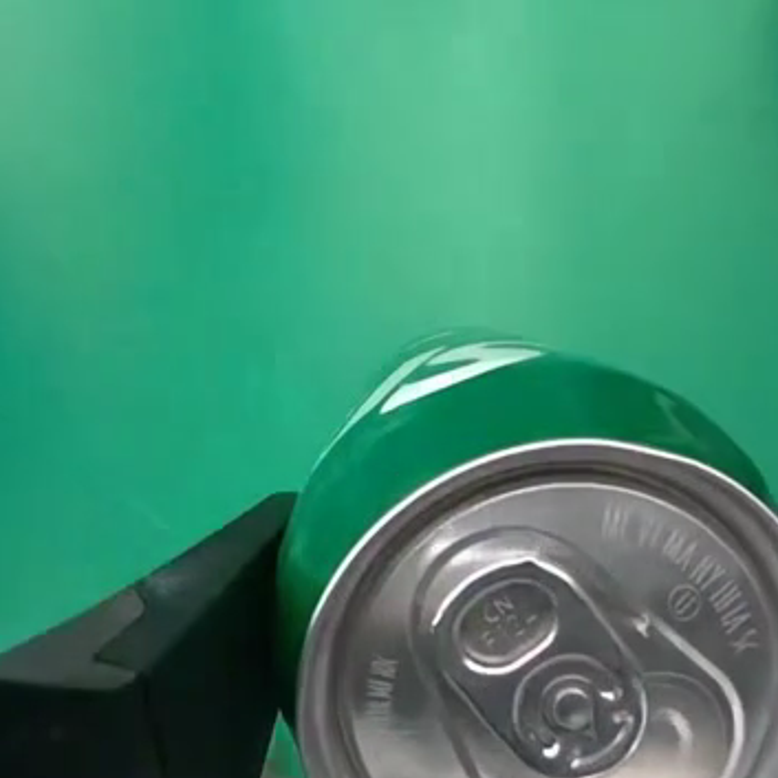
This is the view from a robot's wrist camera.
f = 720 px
I'd like the distance from the camera to the green can seen at (x=556, y=624).
A. 93 millimeters B. 65 millimeters C. 134 millimeters D. 192 millimeters
Answer:
B
